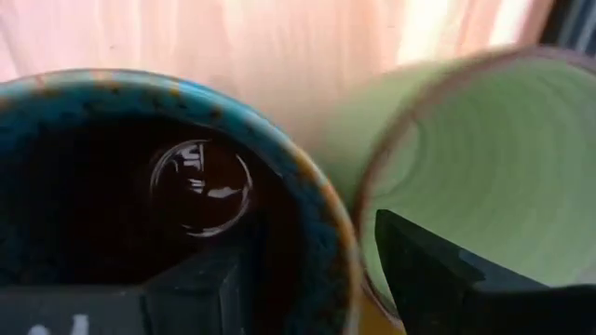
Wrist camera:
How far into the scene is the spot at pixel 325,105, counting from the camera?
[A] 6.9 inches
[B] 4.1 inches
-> [A] 6.9 inches
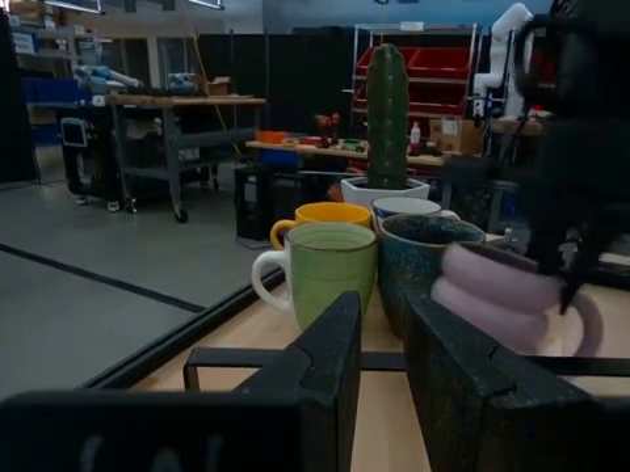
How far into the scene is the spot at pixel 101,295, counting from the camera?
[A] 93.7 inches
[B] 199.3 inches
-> [A] 93.7 inches
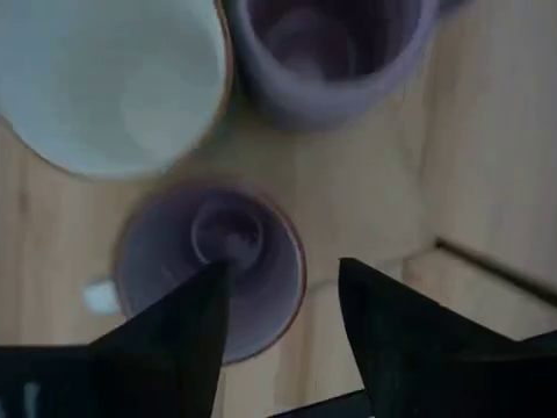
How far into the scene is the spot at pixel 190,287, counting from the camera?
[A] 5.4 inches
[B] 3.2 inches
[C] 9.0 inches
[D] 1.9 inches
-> [B] 3.2 inches
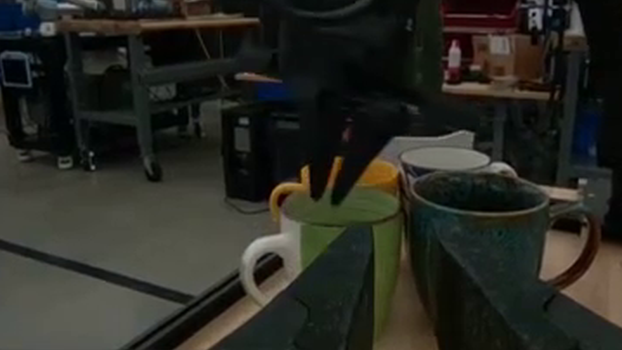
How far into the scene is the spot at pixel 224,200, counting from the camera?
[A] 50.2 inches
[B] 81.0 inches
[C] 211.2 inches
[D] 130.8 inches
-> [D] 130.8 inches
